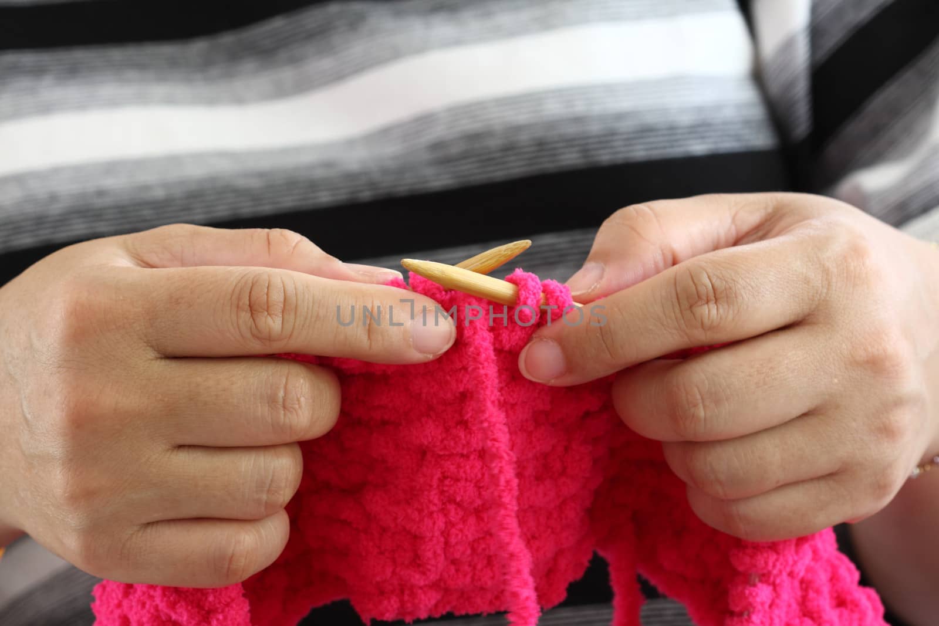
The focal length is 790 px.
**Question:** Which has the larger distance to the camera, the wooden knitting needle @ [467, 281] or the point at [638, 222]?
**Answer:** The point at [638, 222].

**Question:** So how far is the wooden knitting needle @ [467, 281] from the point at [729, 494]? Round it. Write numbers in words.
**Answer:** Nine centimetres.

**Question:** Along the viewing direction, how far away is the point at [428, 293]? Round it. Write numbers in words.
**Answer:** Eighteen centimetres.

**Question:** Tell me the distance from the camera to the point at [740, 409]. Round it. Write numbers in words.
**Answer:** Nineteen centimetres.

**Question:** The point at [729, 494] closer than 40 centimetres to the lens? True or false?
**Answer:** True.

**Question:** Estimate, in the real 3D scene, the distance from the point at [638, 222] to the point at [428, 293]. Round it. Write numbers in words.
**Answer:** Six centimetres.

